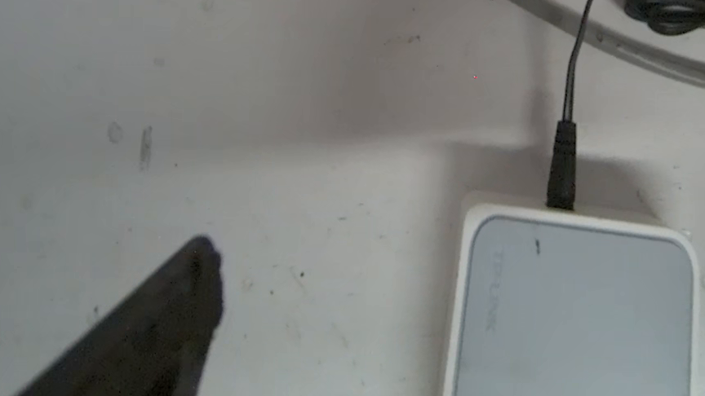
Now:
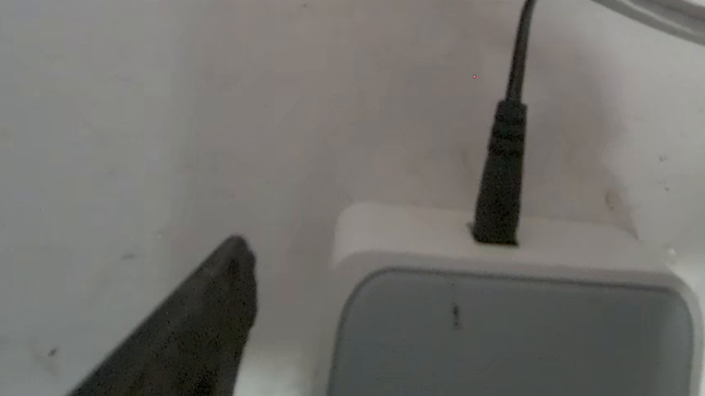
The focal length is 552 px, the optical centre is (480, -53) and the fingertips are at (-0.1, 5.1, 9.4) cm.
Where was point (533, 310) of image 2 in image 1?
[585, 246]
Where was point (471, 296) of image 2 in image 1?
[546, 235]
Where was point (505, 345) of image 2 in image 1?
[569, 267]
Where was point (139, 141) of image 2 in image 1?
[344, 150]
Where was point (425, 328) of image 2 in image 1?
[520, 253]
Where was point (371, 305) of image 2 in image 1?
[487, 237]
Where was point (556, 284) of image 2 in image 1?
[600, 232]
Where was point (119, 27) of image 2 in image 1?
[333, 81]
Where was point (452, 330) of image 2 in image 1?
[536, 255]
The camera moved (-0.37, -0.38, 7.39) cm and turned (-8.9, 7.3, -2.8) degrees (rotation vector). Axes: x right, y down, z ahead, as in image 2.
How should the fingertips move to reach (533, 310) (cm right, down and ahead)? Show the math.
In image 1: (585, 246)
Lens distortion: small
Without the rotation = (585, 246) rotated by (8.9, -7.3, 2.8) degrees = (497, 142)
Disparity in y = 142 − 310 = -168 px
Pixels from centre = 142 − (-53) = 195 px
Depth = (focal length × move down − pixels from centre × move ahead) ÷ disparity = (552 × (-0.38) − 195 × 7.39) ÷ (-168) = (-209.76 − 1441.05) ÷ (-168) = -1650.81 ÷ (-168) = 9.8 cm
Right of the camera ≈ 0.9 cm
Down from the camera ≈ 6.1 cm
From the fingertips = (right, down, depth) − fingertips = (0.9, 6.1, 9.8) − (-0.1, 5.1, 9.4) = (1.0, 1.0, 0.4) cm
Would closing now pinch that exact spot? maybe
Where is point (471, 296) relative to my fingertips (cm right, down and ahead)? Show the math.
In image 1: (546, 235)
Lens distortion: small
Without the rotation = (546, 235) rotated by (8.9, -7.3, 2.8) degrees = (462, 133)
Disparity in y = 133 − 296 = -163 px
Pixels from centre = 133 − (-53) = 186 px
Depth = (focal length × move down − pixels from centre × move ahead) ÷ disparity = (552 × (-0.38) − 186 × 7.39) ÷ (-163) = (-209.76 − 1374.54) ÷ (-163) = -1584.3 ÷ (-163) = 9.7 cm
Right of the camera ≈ -0.2 cm
Down from the camera ≈ 5.8 cm
From the fingertips = (right, down, depth) − fingertips = (-0.2, 5.8, 9.7) − (-0.1, 5.1, 9.4) = (-0.1, 0.7, 0.3) cm
Would closing now pinch that exact spot? yes
